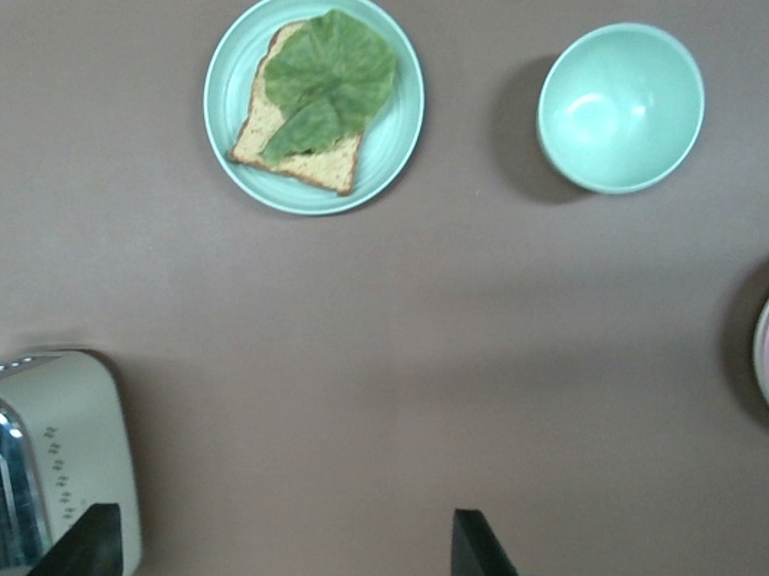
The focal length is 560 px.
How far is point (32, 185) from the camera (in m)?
0.54
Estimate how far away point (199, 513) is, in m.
0.58
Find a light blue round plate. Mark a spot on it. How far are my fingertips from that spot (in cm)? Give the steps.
Where the fingertips would meet: pixel (287, 539), depth ≈ 16.4 cm
Light blue round plate: pixel (391, 139), depth ≈ 51.6 cm
Ahead = object depth - fingertip depth = 51.6 - 16.4 = 35.2 cm
Right of the fingertips ≈ 7.3 cm
Down from the fingertips ≈ -23.5 cm
Total distance = sqrt(ahead^2 + right^2 + down^2) = sqrt(35.2^2 + 7.3^2 + (-23.5)^2) = 42.9 cm
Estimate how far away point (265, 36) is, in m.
0.51
